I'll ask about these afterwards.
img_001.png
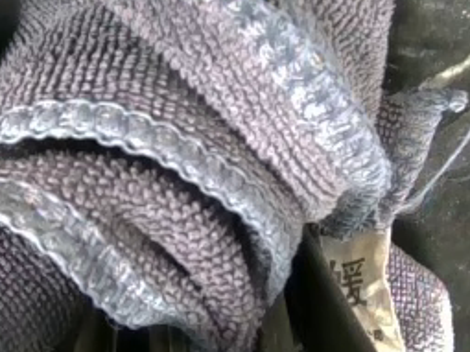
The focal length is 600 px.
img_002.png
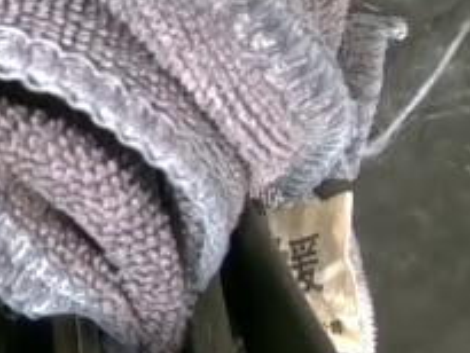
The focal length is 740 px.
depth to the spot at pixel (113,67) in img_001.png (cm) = 8
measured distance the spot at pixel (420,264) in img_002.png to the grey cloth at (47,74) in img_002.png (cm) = 15
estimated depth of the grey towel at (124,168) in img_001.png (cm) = 8
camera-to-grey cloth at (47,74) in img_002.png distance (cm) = 8
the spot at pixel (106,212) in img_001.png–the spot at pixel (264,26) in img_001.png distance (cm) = 3
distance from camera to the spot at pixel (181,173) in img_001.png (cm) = 8
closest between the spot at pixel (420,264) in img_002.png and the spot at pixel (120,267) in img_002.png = spot at pixel (120,267) in img_002.png
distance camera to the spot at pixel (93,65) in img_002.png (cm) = 8
